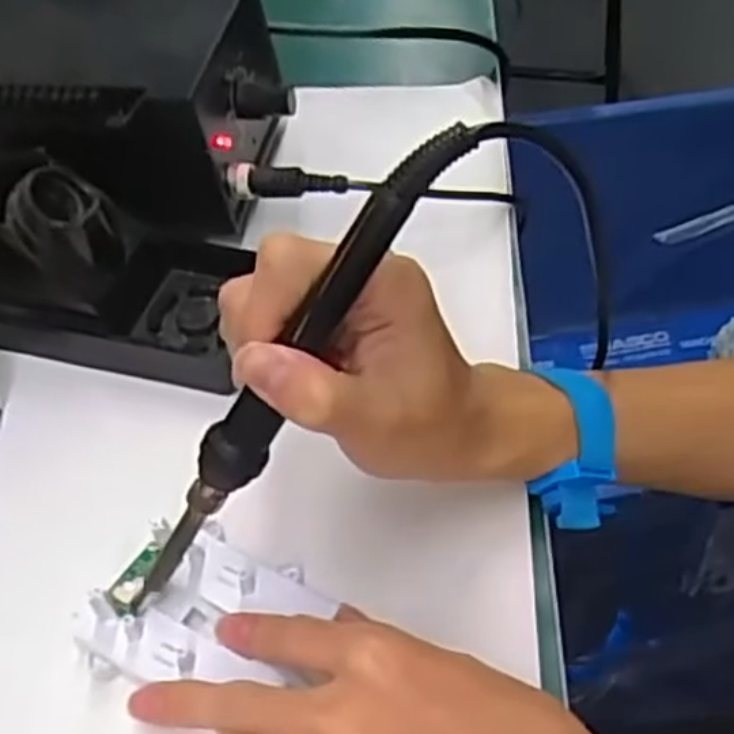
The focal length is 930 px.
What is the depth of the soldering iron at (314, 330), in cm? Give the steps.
Opposite edges: (455, 123), (135, 607)
Actual size parallel to the image plane: about 19.0 cm
Apparent size = sqrt((455 - 135)^2 + (607 - 123)^2) = 580 px
Distance = focal length * actual size / apparent size = 930 * 19.0 / 580 = 30.5 cm
